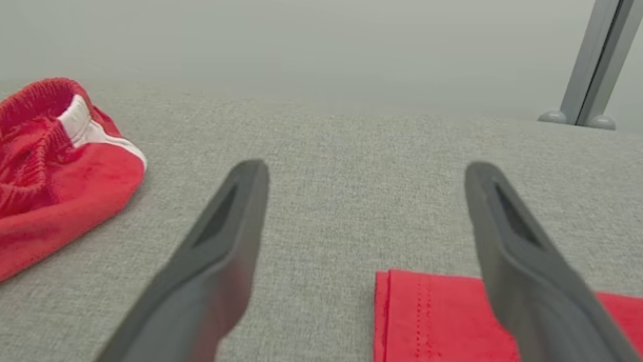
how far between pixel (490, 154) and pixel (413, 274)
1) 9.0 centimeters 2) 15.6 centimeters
2
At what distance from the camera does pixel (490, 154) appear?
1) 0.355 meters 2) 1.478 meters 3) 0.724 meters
1
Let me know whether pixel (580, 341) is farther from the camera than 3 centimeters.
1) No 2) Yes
2
